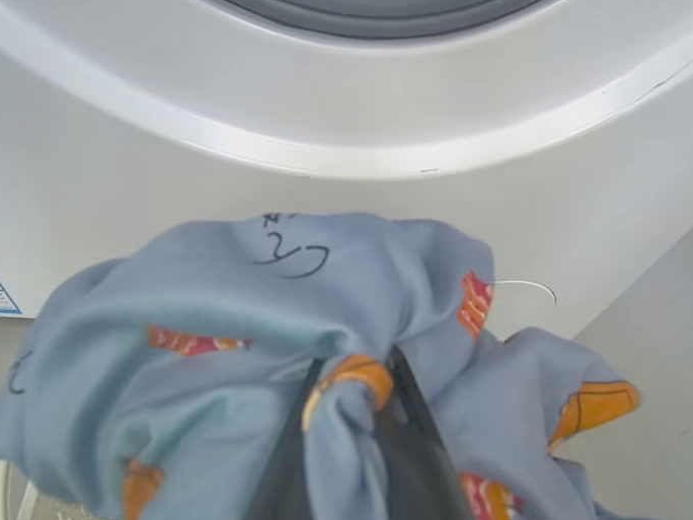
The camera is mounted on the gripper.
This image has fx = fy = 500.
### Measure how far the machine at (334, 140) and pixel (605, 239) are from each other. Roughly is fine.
Around 21 cm.

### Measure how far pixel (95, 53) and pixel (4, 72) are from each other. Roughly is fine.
Around 4 cm.

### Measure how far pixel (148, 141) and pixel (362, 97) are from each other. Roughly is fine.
Around 12 cm.

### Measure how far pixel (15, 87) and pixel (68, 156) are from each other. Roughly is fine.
Around 4 cm.

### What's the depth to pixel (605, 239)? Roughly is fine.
Around 35 cm.

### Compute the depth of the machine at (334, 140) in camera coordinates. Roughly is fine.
Around 29 cm.

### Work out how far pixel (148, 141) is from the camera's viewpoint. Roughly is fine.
Around 27 cm.

